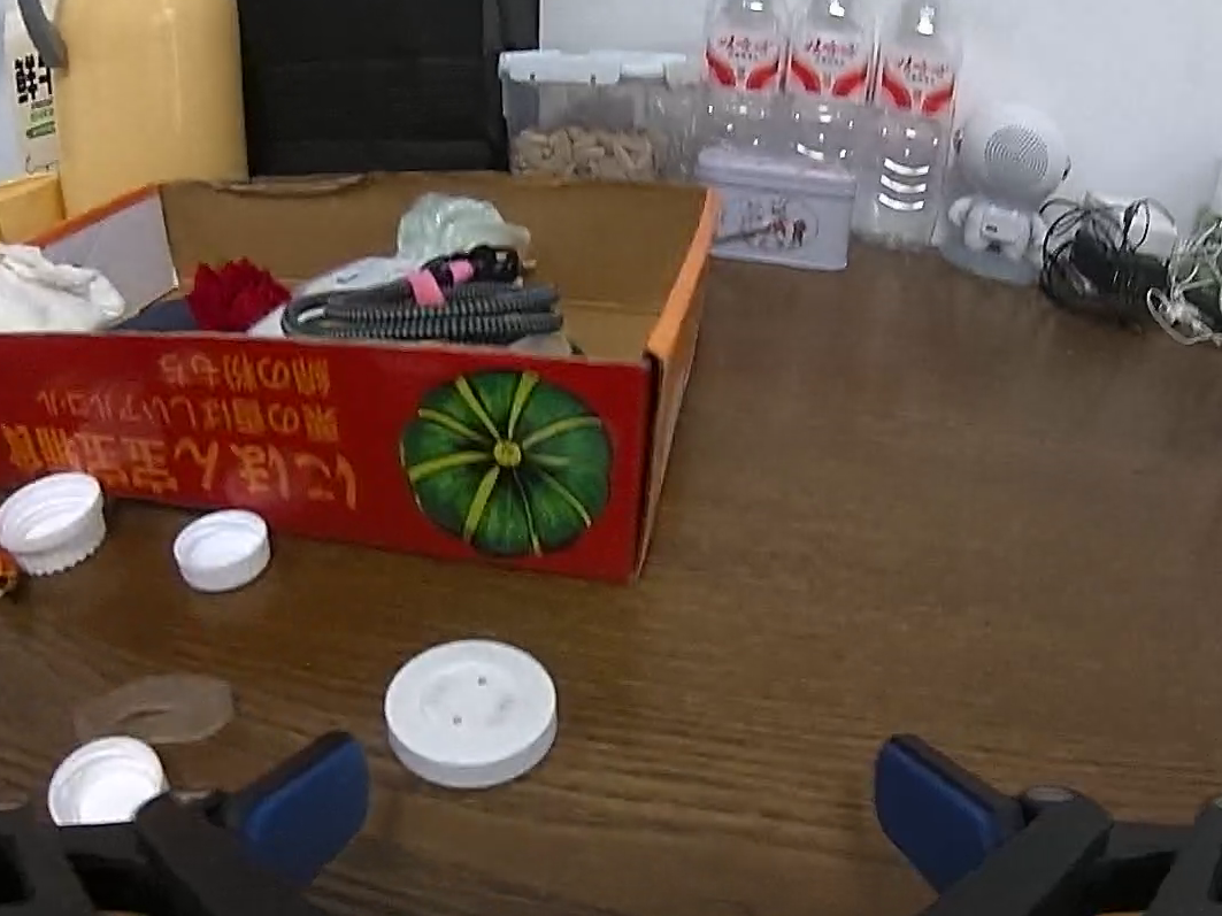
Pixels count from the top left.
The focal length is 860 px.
To grasp the white cap at x=467, y=709, the gripper must open about 40 mm.
The z-distance from the camera to the red cardboard box at x=448, y=451 is 230 mm.
Checking the white cap at x=467, y=709 against the white cloth at x=7, y=290, the one with less depth is the white cap.
